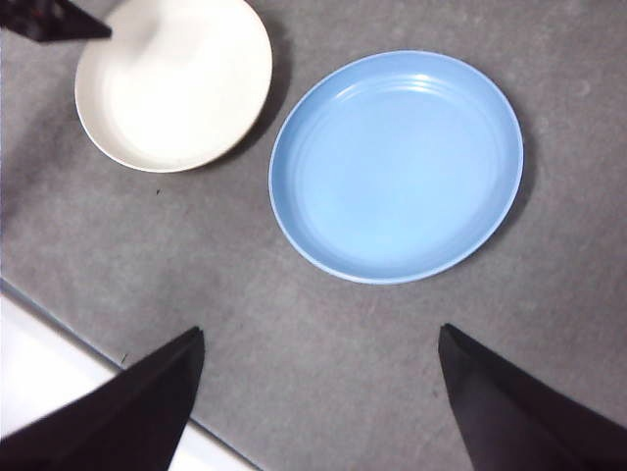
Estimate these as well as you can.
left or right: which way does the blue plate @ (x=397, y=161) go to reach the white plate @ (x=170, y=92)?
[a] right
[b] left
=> b
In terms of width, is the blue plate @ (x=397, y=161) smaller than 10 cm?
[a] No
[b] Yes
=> a
